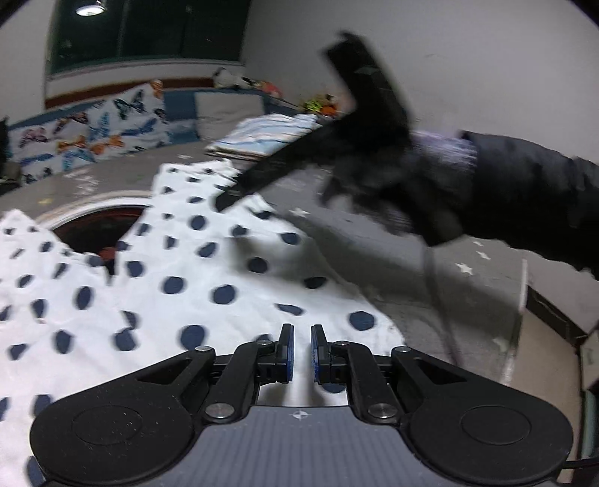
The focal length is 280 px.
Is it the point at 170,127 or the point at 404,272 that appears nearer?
the point at 404,272

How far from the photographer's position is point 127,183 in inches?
14.23

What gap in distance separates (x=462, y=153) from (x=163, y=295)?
10.60 inches

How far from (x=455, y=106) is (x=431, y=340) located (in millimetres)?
1777

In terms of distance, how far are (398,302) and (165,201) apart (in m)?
0.304

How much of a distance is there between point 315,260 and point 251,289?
0.255 ft

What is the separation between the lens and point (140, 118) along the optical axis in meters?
1.416

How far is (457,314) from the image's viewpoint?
0.252 metres

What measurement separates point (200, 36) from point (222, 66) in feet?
1.475

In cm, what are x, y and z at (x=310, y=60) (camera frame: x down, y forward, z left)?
(-176.2, 196.6, -6.7)

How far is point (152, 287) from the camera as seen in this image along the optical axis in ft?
0.666

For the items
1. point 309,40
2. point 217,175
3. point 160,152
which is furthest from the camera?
point 309,40

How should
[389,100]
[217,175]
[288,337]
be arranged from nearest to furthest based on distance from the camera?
[288,337]
[389,100]
[217,175]

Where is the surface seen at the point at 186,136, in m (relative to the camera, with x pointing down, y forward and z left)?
(-0.904, 1.739, 0.836)

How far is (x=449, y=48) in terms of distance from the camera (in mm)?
1202

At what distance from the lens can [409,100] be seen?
1568 mm

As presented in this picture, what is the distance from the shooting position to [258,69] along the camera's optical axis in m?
2.404

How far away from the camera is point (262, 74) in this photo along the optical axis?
2.393m

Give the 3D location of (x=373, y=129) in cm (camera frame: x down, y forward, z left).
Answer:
(-9.1, 17.3, -4.9)

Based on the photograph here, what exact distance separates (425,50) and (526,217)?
1889 millimetres

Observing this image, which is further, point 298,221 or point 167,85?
point 167,85

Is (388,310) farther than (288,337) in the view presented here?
Yes

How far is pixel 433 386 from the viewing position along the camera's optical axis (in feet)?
0.211
